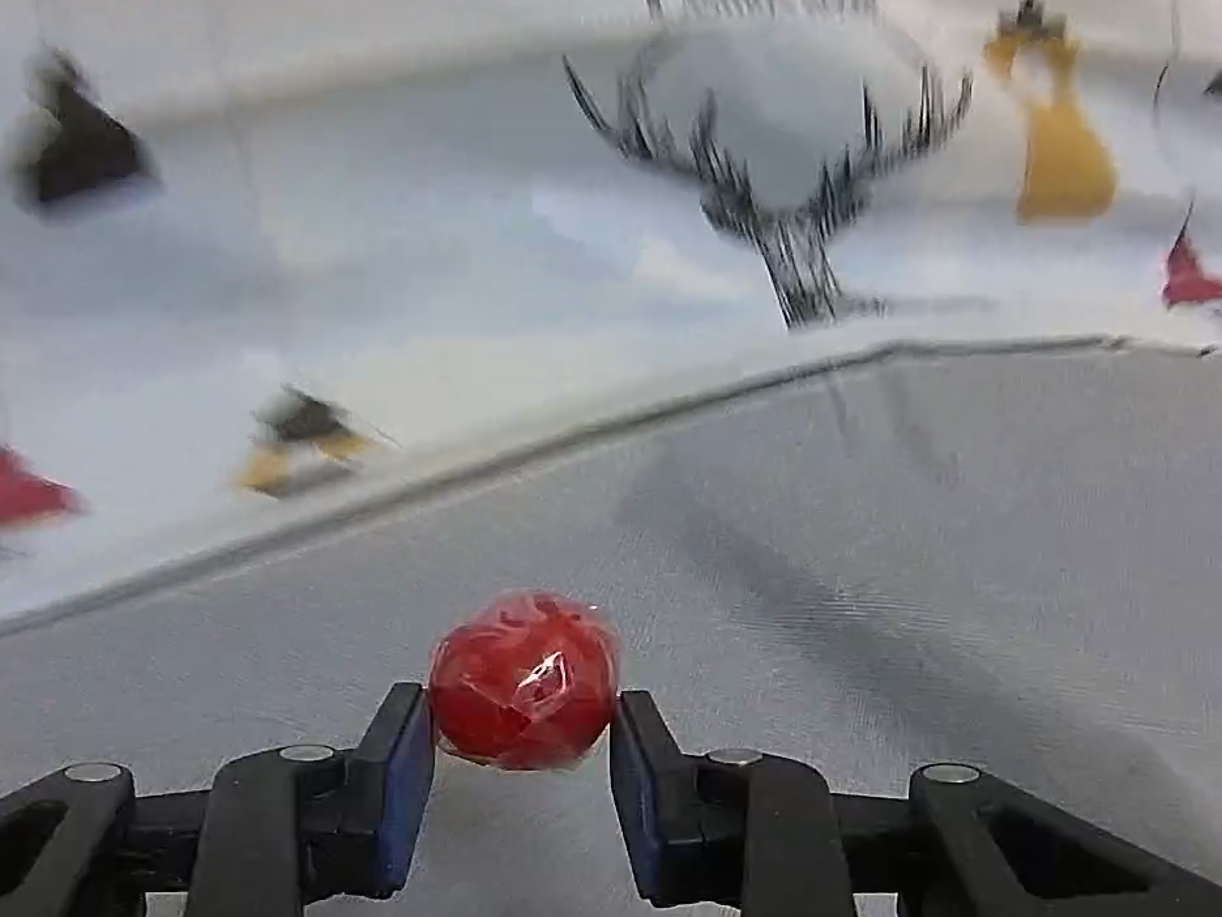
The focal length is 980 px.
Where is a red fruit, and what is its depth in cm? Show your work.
Pixel: (524, 699)
Edges: (428, 681), (619, 681)
Size in the image = 619 - 428 = 191 px
Real size: about 2.6 cm
Distance = focal length * real size / size in the image = 980 * 2.6 / 191 = 13.3 cm
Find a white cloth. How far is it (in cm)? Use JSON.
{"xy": [404, 261], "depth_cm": 39.7}
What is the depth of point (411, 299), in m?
0.40
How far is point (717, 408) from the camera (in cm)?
35.6
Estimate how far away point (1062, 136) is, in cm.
41.2
